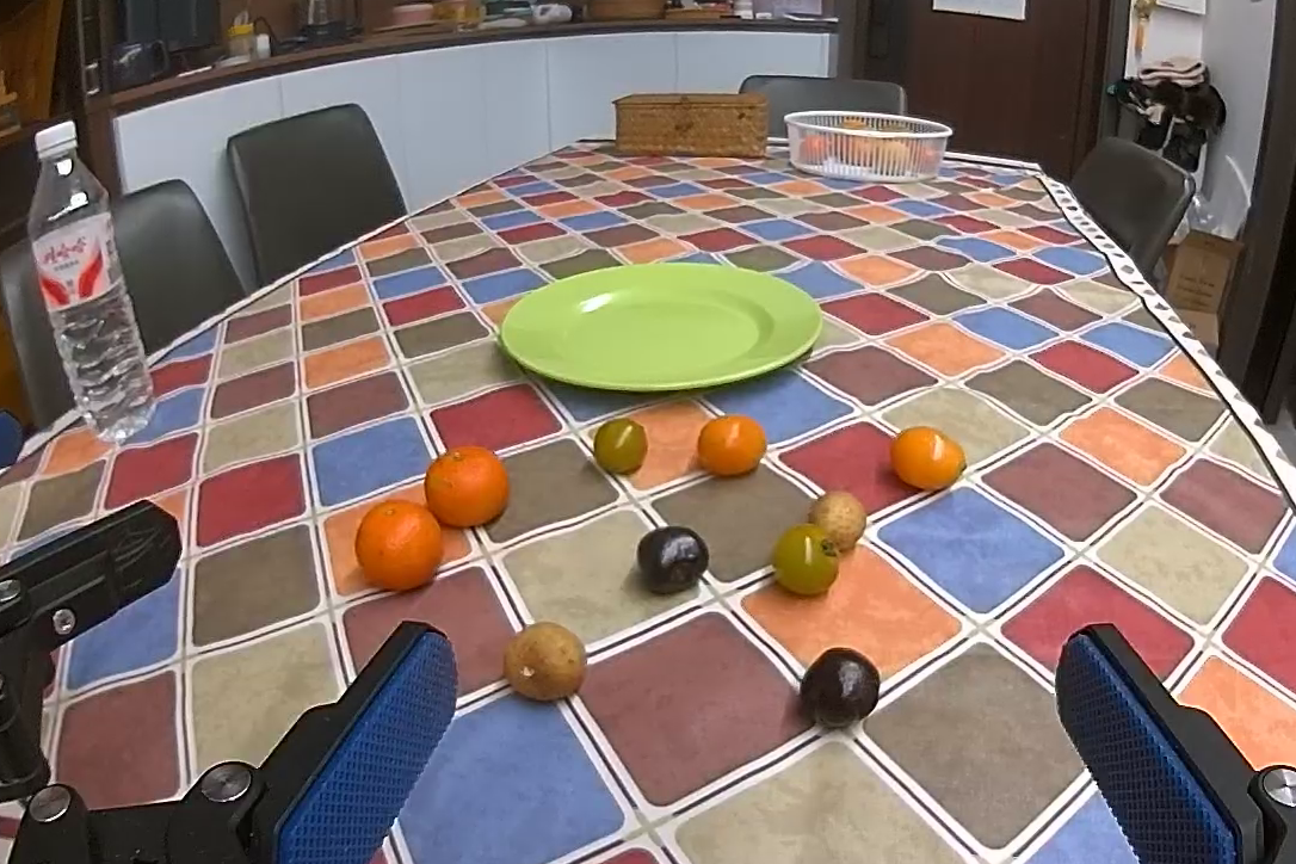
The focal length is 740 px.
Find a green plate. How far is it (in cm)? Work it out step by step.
Pixel: (623, 326)
Opposite edges: (501, 327), (820, 327)
Apparent size = 820 - 501 = 319 px
True size ≈ 21.6 cm
Depth = focal length * true size / apparent size = 740 * 21.6 / 319 = 50.1 cm
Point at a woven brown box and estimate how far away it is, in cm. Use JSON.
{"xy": [649, 122], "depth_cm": 115.1}
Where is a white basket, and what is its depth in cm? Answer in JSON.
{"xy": [881, 148], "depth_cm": 99.1}
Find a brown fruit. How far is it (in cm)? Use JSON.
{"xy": [543, 666], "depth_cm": 22.9}
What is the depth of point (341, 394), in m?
0.43
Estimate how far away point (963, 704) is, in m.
0.24
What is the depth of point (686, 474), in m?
0.37
